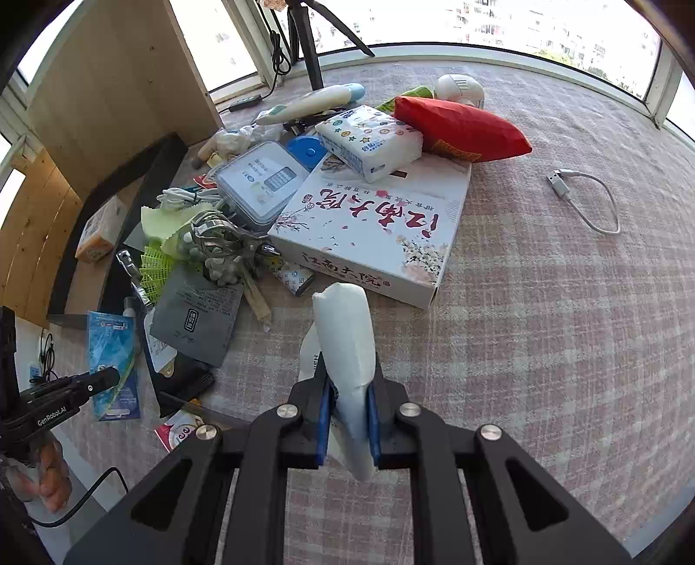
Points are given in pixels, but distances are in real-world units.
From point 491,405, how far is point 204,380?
22.3 cm

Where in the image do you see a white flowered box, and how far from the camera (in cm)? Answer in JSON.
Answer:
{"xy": [374, 230], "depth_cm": 16.7}

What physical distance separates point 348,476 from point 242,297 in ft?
0.550

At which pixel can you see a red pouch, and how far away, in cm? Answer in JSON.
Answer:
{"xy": [461, 131], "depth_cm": 15.0}

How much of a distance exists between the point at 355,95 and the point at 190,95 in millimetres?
259

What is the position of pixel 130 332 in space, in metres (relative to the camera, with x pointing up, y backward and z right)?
(-0.048, -0.228, -0.250)

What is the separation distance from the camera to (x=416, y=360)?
0.574ft

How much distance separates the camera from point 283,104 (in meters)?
0.228

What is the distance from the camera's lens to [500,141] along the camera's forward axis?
0.148m

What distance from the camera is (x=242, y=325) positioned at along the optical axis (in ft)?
0.695

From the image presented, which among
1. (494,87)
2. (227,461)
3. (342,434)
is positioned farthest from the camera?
(494,87)

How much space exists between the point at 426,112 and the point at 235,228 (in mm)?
152

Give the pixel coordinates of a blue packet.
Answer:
[114, 361]

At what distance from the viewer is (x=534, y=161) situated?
210mm

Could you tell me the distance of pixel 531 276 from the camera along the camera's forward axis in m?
0.175

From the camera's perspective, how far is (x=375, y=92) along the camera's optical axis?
297 mm

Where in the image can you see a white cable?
[587,200]

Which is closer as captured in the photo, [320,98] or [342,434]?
[342,434]

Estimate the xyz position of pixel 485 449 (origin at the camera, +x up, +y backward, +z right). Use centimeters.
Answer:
(-4.4, -5.7, 3.8)

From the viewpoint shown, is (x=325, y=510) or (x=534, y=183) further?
(x=534, y=183)

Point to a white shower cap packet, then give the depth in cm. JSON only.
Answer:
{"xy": [348, 343], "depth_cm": 9.2}

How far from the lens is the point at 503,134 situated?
5.68 inches
